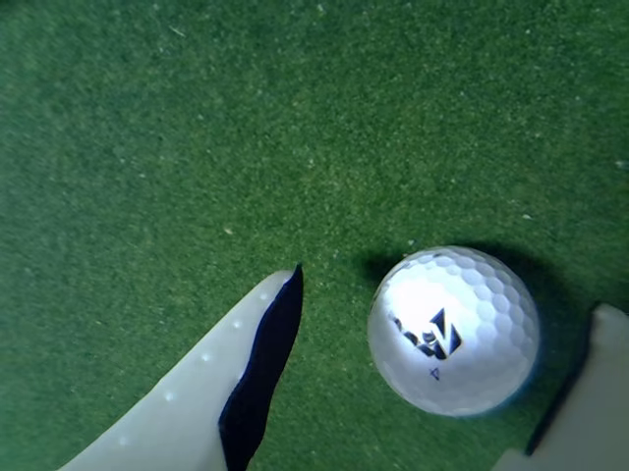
Input: Tell me the distance from the viewpoint to the turf at (198, 147). Use cm.
Output: 10.7
Input: Is pixel (294, 178) nearer than 30 centimeters to the camera or not? Answer yes or no.
Output: yes
Input: I'd like to know the distance between pixel (167, 169) and the turf at (198, 147). Use cm.
Output: 1.2
Input: Find the depth of pixel (368, 129). Use cm.
Output: 10.9
Input: Estimate the camera's range to pixel (233, 82). Use cm.
Output: 9.9
Input: Distance of pixel (98, 143) from the lens? Use cm.
Output: 10.4
Input: Please report the distance between the lens and pixel (253, 147). Use cm.
Output: 10.9
